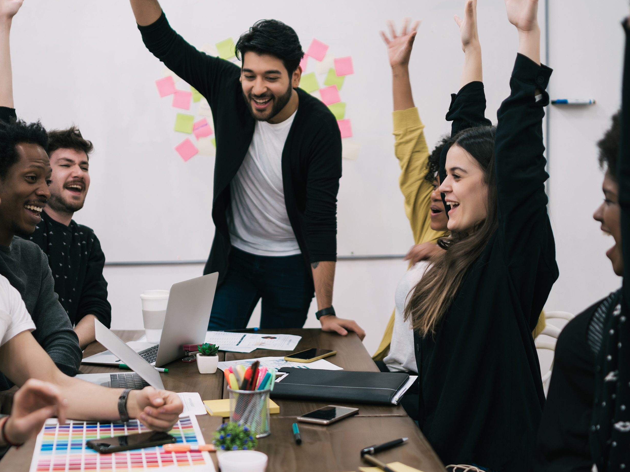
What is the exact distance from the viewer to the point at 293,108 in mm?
3148

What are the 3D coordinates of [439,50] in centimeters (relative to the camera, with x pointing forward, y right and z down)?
(404, 62, -93)

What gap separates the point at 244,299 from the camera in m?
3.16

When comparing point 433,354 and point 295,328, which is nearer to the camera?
point 433,354

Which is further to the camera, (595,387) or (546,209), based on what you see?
(546,209)

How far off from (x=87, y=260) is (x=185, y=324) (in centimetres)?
81

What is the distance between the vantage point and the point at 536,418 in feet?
6.03

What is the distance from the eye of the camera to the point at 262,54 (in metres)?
2.91

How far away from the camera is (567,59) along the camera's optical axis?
4059 mm

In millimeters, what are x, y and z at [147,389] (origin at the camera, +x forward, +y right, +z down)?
(1544, -340, 313)

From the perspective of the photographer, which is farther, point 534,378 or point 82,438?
point 534,378

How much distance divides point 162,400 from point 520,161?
0.92m

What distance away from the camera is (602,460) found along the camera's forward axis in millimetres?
1307

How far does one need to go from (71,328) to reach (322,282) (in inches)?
44.9

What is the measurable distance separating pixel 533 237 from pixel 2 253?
1.42m

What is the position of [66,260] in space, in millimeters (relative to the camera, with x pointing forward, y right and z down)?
(2730, -893, 87)

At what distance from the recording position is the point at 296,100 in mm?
3159

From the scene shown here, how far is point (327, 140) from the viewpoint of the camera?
3.10m

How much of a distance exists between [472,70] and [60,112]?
222 centimetres

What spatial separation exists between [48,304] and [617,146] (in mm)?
1541

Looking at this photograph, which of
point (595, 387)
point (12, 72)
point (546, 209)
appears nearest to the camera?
point (595, 387)

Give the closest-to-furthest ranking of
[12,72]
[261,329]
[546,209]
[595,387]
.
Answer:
[595,387]
[546,209]
[261,329]
[12,72]

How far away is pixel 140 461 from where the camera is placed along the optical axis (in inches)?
54.0
